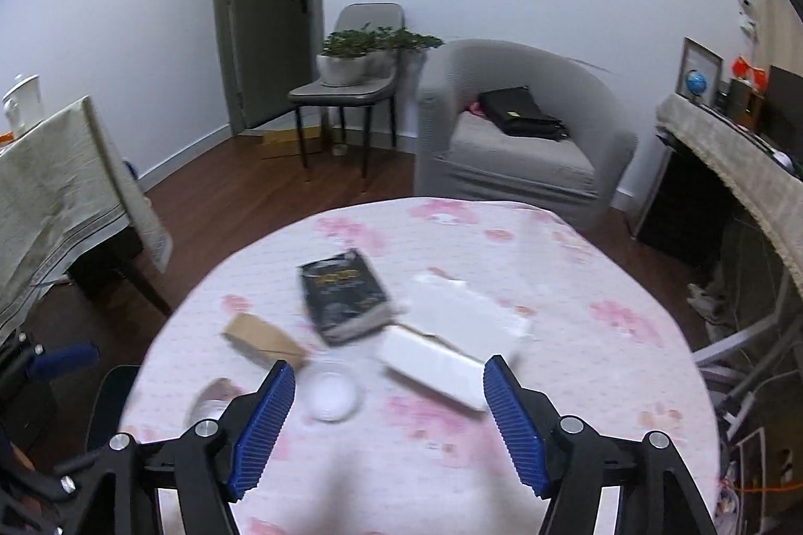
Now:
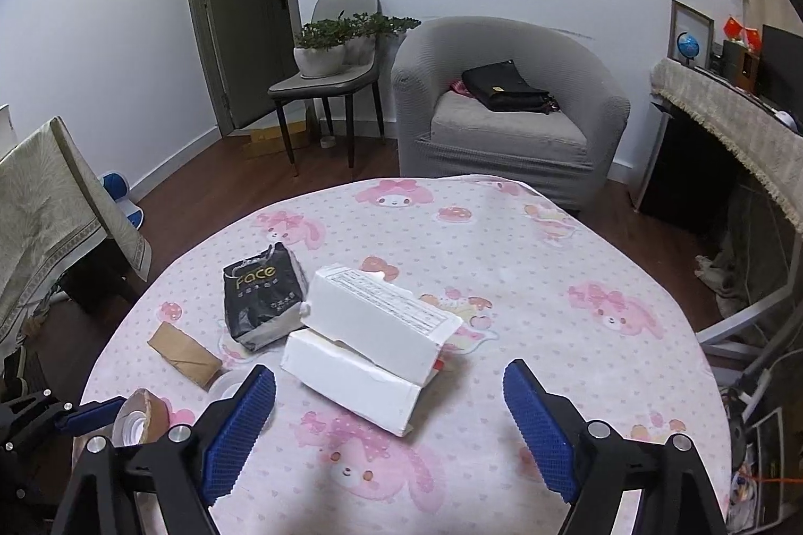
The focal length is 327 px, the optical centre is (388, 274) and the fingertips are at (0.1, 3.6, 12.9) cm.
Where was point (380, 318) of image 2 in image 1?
[473, 317]
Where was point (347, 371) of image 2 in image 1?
[443, 360]
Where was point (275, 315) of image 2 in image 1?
[360, 312]
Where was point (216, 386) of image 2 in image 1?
[302, 376]
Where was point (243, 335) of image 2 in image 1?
[329, 329]
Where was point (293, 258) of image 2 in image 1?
[369, 263]
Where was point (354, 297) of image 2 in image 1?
[452, 299]
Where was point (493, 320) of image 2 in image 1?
[536, 325]
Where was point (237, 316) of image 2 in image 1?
[322, 312]
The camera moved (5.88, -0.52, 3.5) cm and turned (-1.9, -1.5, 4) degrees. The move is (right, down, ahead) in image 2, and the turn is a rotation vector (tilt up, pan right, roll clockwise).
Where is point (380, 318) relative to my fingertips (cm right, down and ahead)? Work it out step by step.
In image 1: (473, 317)
Lens distortion: small
Without the rotation = (473, 317) rotated by (1.9, 1.5, -4) degrees = (484, 300)
Disparity in x = 484 − 380 = 104 px
Pixels from centre = 484 − 388 = 96 px
Depth = (focal length × move right − pixels from centre × move ahead) / disparity = (327 × 5.88 − 96 × 3.5) / 104 = (1922.76 − 336) / 104 = 1586.76 / 104 = 15.3 cm
Right of the camera = (x − centre x) × depth / focal length = (380 − 388) × 15.3 / 327 = -0.4 cm
Down from the camera = (y − centre y) × depth / focal length = (318 − 274) × 15.3 / 327 = 2.1 cm
From the fingertips = (right, down, depth) − fingertips = (-0.4, 2.1, 15.3) − (0.1, 3.6, 12.9) = (-0.5, -1.5, 2.4) cm
Would closing now pinch that exact spot? no
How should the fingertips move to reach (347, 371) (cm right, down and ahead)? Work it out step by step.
In image 1: (443, 360)
Lens distortion: small
Without the rotation = (443, 360) rotated by (1.9, 1.5, -4) degrees = (457, 345)
Disparity in x = 457 − 347 = 110 px
Pixels from centre = 457 − 388 = 69 px
Depth = (focal length × move right − pixels from centre × move ahead) / disparity = (327 × 5.88 − 69 × 3.5) / 110 = (1922.76 − 241.5) / 110 = 1681.26 / 110 = 15.3 cm
Right of the camera ≈ -2.0 cm
Down from the camera ≈ 4.7 cm
From the fingertips = (right, down, depth) − fingertips = (-2.0, 4.7, 15.3) − (0.1, 3.6, 12.9) = (-2.1, 1.1, 2.4) cm
Would closing now pinch that exact spot? no
